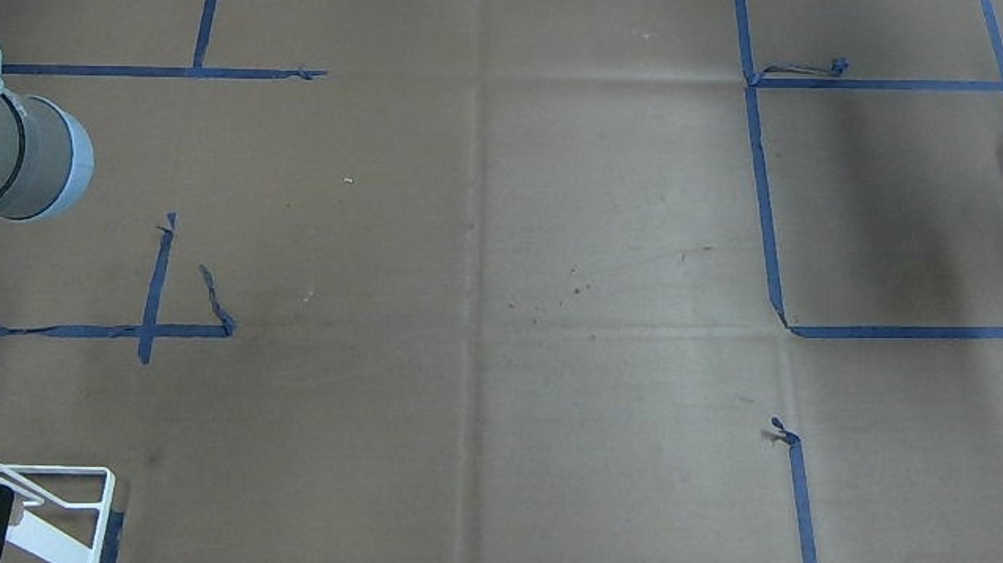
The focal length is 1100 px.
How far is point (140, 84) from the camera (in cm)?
95.0
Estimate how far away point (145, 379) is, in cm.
82.5
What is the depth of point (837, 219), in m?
0.918
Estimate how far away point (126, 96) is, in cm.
94.4
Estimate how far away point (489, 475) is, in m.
0.798
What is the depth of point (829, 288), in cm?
88.8
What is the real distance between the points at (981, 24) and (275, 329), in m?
0.695
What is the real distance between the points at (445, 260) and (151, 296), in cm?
23.0
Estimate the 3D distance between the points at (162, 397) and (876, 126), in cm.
63.0
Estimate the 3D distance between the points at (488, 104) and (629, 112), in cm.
12.4
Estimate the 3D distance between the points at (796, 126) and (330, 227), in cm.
41.0
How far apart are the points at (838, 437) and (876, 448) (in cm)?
2.9
